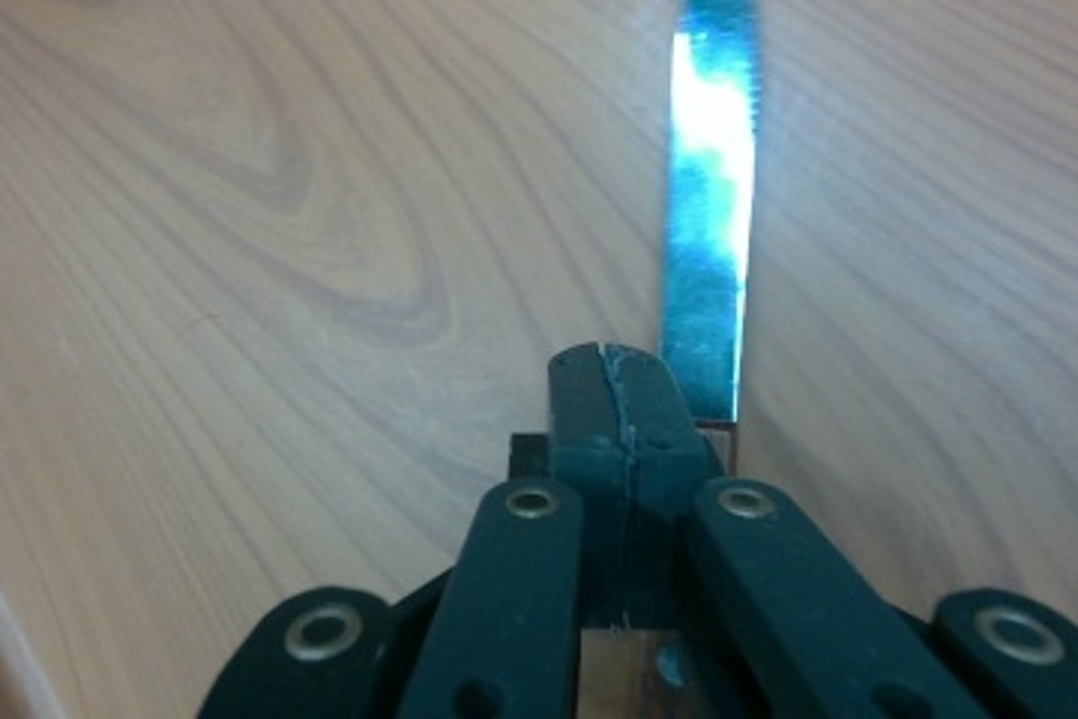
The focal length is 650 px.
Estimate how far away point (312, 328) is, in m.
0.14
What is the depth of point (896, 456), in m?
0.10
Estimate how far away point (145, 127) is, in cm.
16.2
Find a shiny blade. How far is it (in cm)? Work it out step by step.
Location: (714, 46)
Edges: (670, 210), (750, 213)
Size in pixels = sqrt((750 - 670)**2 + (213 - 210)**2) = 80 px
Physical size ~ 1.5 cm
Depth = focal length * physical size / size in pixels = 650 * 1.5 / 80 = 12.2 cm
